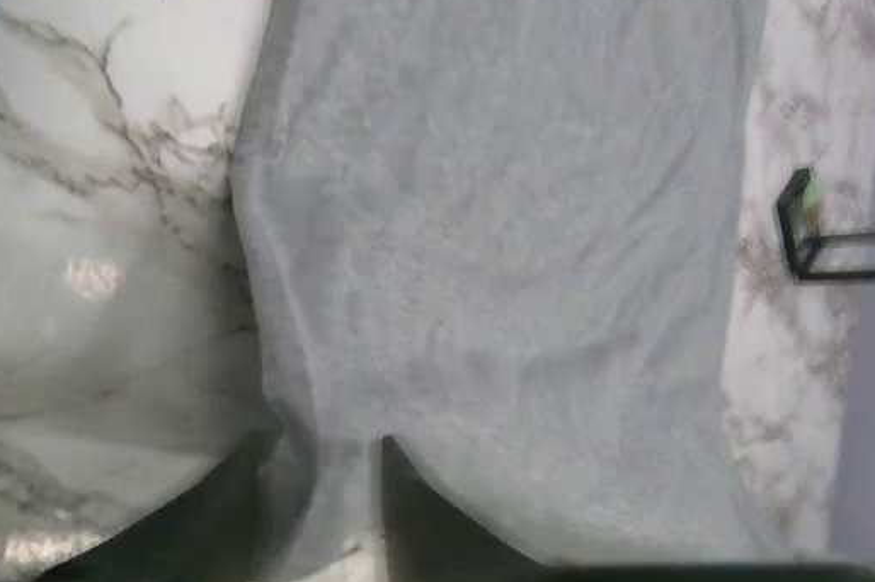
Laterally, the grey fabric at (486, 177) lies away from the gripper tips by 7.2 centimeters to the right.
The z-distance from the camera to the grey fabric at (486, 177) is 31.8 centimeters.
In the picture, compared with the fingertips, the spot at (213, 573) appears lower.
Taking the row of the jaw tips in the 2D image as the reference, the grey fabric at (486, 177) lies above it.
